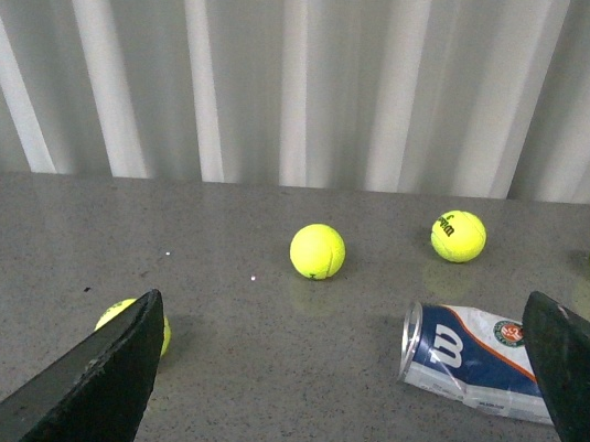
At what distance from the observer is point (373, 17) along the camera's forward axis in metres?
0.620

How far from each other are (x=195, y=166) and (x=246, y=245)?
0.756 ft

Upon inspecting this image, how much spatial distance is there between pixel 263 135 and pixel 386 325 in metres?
0.383

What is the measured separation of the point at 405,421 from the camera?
1.260 ft

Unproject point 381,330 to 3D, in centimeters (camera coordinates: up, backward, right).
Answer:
(-11.8, -47.7, 9.3)

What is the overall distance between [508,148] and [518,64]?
0.423 feet

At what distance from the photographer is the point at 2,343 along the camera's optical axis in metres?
0.441

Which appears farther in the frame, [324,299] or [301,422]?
[324,299]

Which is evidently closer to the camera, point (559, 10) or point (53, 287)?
point (53, 287)

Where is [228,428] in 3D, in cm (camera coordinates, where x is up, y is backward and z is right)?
(-17.5, -37.2, -5.6)

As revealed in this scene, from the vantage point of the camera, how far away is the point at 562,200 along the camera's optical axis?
29.25 inches

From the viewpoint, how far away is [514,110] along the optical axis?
65.6 centimetres

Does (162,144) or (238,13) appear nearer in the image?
(238,13)

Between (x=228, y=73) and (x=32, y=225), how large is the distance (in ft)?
1.178

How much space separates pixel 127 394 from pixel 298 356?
375 millimetres

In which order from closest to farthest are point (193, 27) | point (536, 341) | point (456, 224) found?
1. point (536, 341)
2. point (456, 224)
3. point (193, 27)

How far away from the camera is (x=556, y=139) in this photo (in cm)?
70.2

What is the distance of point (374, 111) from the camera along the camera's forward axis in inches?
27.03

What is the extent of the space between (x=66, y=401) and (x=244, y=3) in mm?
642

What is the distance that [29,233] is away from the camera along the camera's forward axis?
611mm

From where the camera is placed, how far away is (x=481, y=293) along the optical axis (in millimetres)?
538

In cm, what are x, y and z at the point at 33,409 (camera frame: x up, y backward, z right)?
(-2.8, -6.5, -3.8)

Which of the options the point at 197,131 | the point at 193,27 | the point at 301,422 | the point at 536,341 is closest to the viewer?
the point at 536,341
